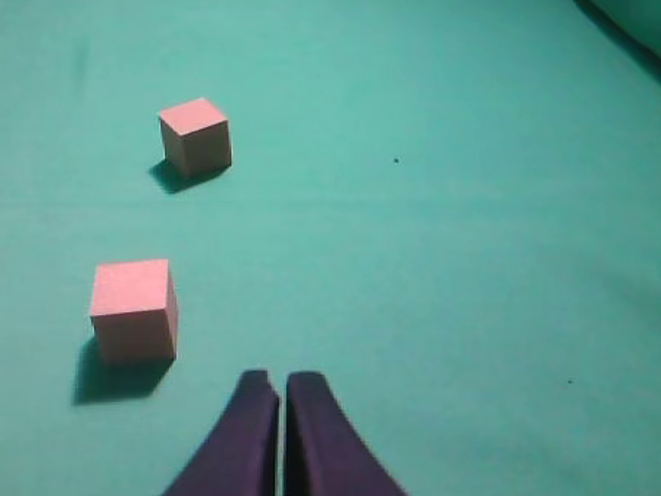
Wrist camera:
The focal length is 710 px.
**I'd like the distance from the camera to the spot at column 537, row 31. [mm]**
504 millimeters

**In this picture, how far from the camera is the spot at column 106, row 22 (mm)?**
546 millimeters

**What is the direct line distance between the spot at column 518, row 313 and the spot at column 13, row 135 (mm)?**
308 millimeters

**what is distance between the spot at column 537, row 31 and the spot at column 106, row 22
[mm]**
326 millimeters

